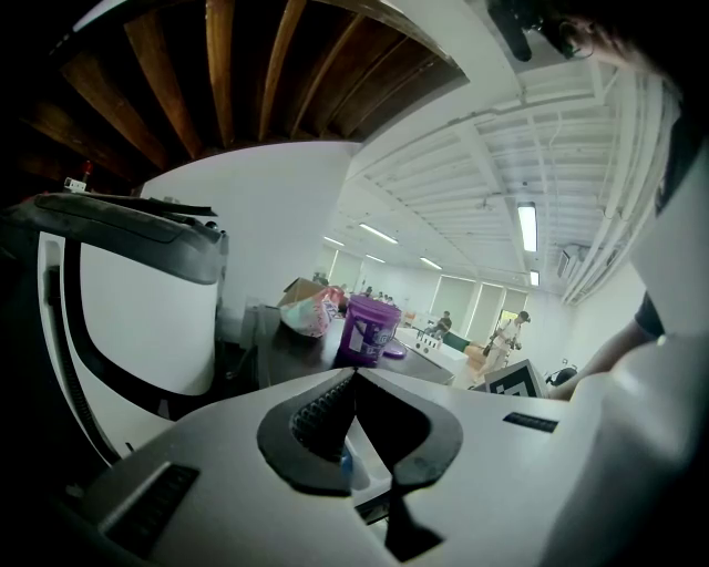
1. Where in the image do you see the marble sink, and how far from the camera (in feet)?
Not in view
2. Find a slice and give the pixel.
No slice visible
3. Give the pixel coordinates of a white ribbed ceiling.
(465,145)
